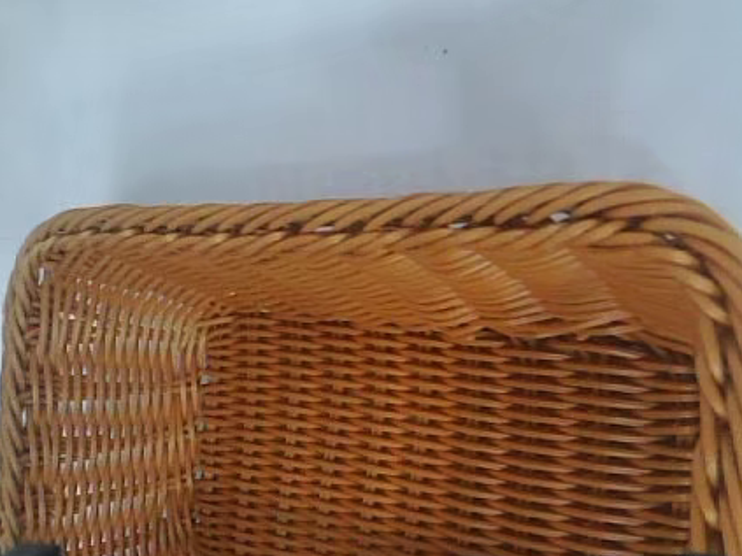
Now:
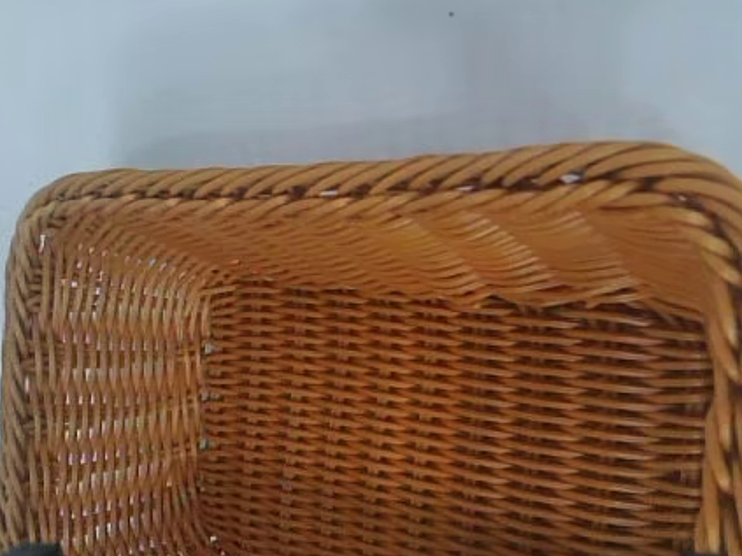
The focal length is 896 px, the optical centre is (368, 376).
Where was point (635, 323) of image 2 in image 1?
[627, 355]
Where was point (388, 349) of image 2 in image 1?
[383, 381]
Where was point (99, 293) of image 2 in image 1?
[96, 325]
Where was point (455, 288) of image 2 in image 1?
[449, 320]
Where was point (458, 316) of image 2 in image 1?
[452, 348]
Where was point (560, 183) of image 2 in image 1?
[550, 221]
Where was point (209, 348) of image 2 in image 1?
[206, 379]
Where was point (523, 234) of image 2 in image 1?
[515, 269]
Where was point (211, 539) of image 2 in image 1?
out of view
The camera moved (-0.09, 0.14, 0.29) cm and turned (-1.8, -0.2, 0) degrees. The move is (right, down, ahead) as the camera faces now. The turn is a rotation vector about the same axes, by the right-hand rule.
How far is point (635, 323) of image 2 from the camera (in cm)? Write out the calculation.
Same point in image 1: (627, 355)
Lens distortion: small
With the camera's turn undone = (627, 355) rotated by (1.8, 0.2, 0) degrees = (631, 327)
Disparity in x = 631 - 635 = -4 px, too small to triangulate
Depth: about 28.4 cm
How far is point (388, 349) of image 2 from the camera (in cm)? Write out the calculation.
Same point in image 1: (383, 381)
Lens distortion: small
With the camera's turn undone = (383, 381) rotated by (1.8, 0.2, 0) degrees = (386, 353)
Disparity in y = 353 - 349 = 4 px, too small to triangulate
Depth: about 33.7 cm
